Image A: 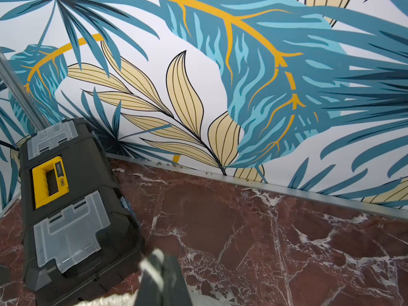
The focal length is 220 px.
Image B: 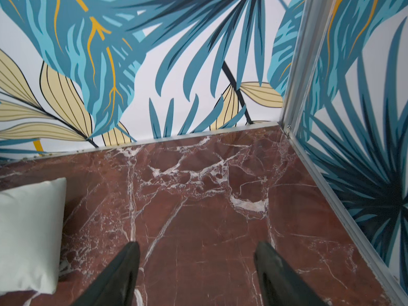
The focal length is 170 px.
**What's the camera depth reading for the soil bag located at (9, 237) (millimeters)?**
About 221 mm.

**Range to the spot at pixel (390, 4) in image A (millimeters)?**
About 361 mm.

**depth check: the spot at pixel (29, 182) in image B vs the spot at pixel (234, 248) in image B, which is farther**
The spot at pixel (29, 182) in image B.

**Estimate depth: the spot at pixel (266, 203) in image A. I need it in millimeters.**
About 616 mm.

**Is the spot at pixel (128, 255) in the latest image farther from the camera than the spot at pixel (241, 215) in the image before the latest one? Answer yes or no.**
No.

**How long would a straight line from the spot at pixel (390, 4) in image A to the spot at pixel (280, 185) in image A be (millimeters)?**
About 419 mm.

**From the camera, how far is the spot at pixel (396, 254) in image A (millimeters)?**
About 545 mm.

